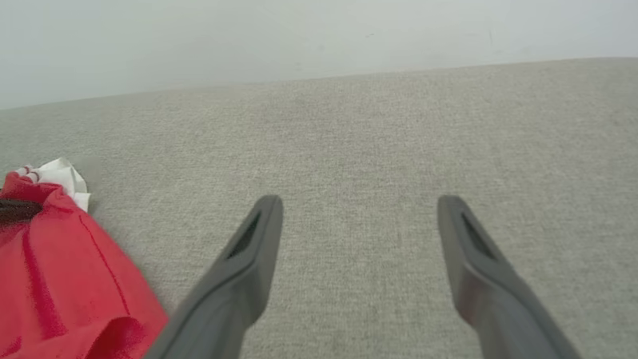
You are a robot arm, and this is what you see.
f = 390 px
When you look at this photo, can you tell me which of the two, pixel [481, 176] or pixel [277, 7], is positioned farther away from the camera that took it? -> Of pixel [481, 176] and pixel [277, 7], the more distant from the viewpoint is pixel [277, 7].
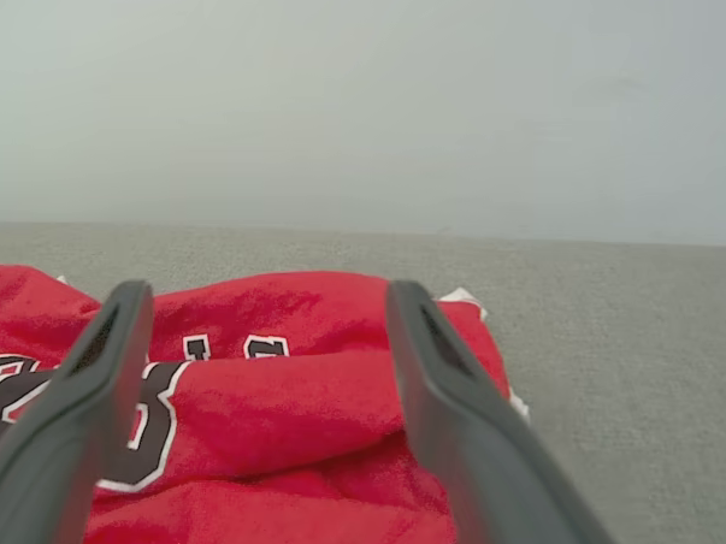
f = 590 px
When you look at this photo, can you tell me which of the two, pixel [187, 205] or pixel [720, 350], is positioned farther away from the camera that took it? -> Of pixel [187, 205] and pixel [720, 350], the more distant from the viewpoint is pixel [187, 205].
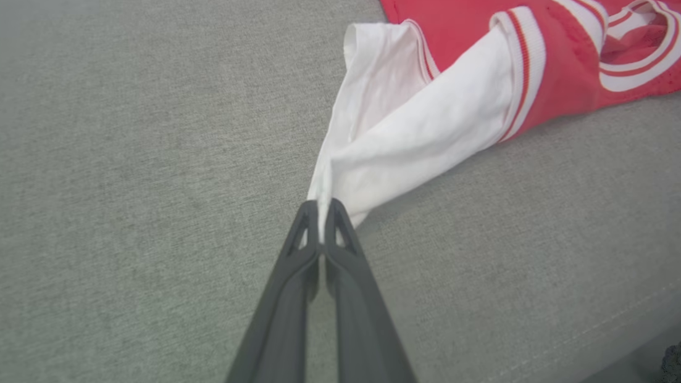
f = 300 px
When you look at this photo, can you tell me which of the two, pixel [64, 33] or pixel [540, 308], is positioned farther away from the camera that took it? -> Of pixel [64, 33] and pixel [540, 308], the more distant from the viewpoint is pixel [64, 33].
